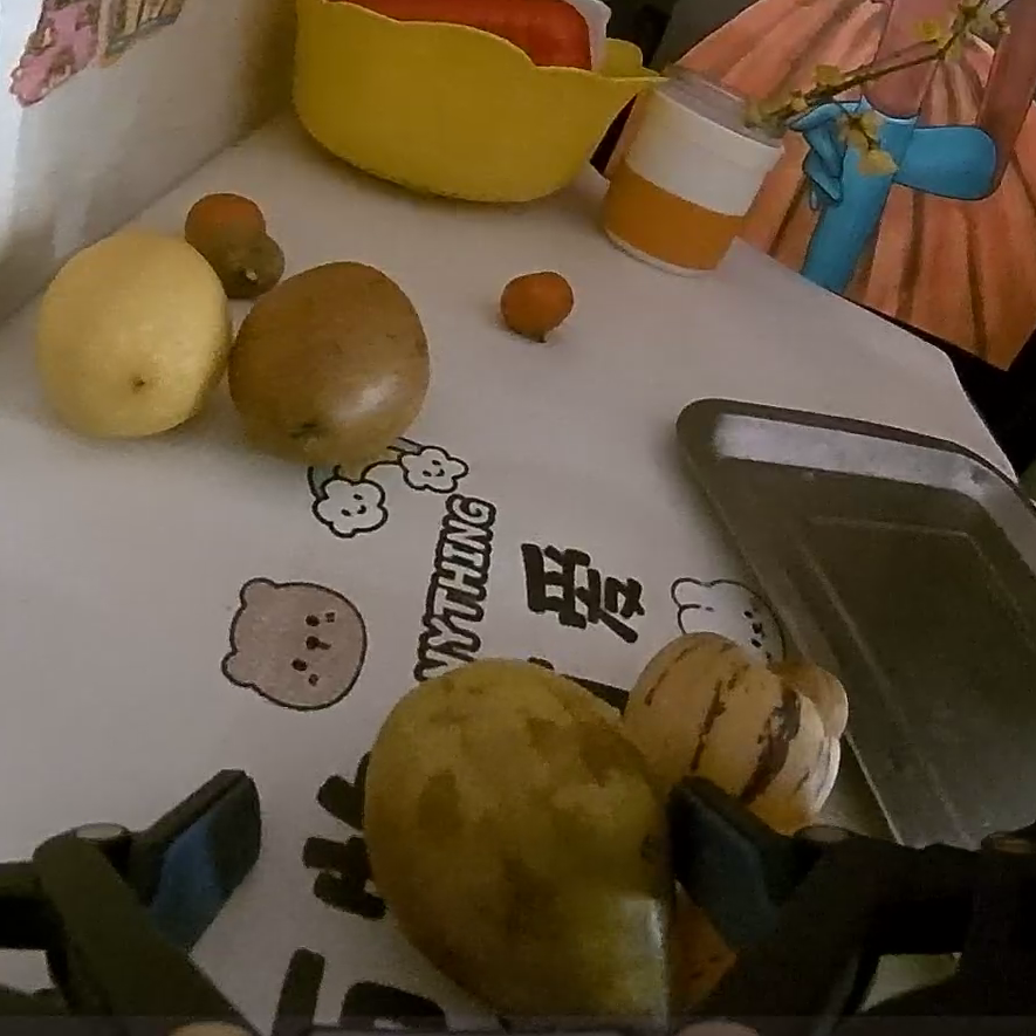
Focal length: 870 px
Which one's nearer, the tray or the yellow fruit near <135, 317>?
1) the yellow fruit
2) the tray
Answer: 1
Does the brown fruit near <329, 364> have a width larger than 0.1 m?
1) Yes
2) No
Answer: 2
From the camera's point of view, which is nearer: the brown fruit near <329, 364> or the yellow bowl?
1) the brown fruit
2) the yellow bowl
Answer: 1
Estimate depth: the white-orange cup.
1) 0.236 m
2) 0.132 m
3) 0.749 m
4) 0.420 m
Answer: 4
